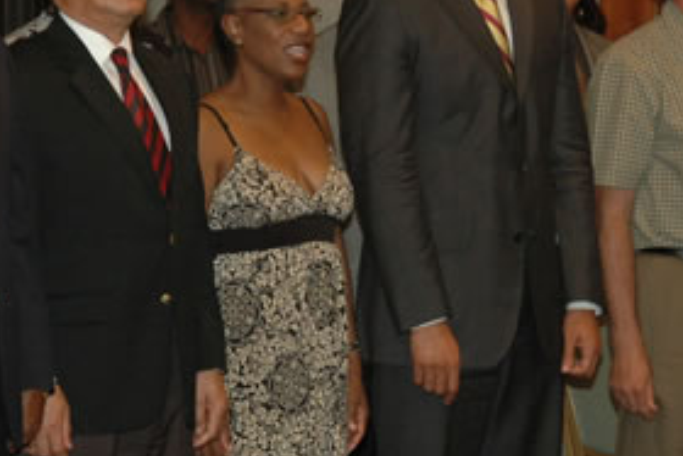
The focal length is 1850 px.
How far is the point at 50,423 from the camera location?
11.3 feet

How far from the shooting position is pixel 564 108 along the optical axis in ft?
14.0

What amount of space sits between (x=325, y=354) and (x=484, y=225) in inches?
17.7

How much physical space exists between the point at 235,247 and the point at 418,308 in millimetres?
412

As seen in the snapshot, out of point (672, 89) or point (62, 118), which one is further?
point (672, 89)

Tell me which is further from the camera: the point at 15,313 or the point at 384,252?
the point at 384,252

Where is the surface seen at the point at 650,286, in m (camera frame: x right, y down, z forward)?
(0.72, 0.14, 4.38)

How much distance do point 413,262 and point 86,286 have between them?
0.77 meters

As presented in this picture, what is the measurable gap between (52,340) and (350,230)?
78.1 inches

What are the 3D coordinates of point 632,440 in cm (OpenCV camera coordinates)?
(69, 50, 441)

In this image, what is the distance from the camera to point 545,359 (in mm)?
4174

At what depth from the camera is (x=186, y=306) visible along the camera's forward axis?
3.68 m

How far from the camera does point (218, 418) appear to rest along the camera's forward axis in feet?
12.3

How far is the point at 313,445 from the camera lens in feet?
12.9

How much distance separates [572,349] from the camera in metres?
4.22

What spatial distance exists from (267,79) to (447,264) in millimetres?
564

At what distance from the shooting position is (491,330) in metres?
4.05

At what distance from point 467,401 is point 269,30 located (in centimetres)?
92

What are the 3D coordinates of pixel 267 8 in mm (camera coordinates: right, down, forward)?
(-160, -473, 3985)

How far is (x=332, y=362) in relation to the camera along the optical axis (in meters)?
3.97

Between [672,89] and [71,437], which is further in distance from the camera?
[672,89]
